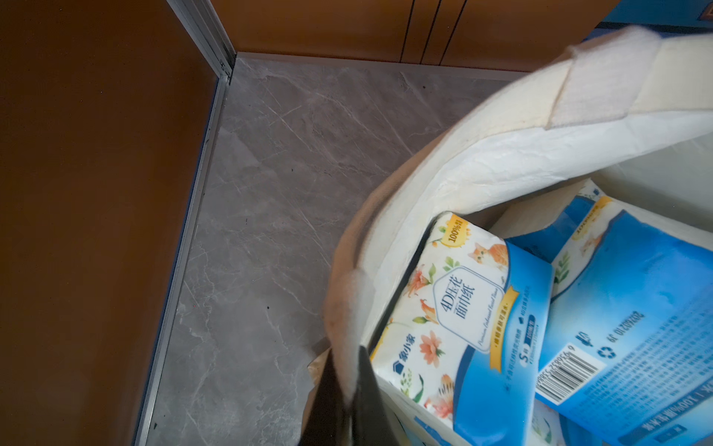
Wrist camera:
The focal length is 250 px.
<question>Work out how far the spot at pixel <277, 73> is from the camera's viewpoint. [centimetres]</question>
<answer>44.6 centimetres</answer>
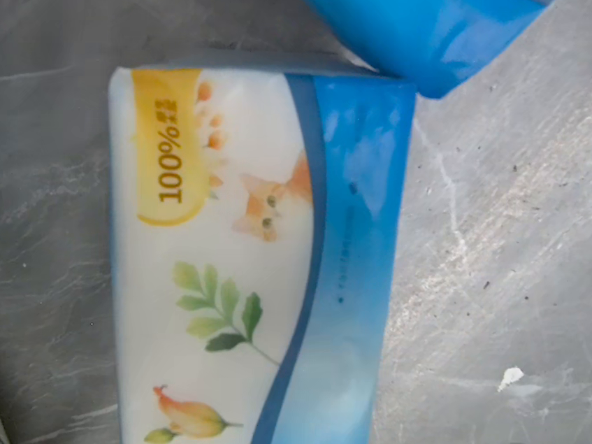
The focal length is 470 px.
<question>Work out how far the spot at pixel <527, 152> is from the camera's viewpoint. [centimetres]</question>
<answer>18.1 centimetres</answer>
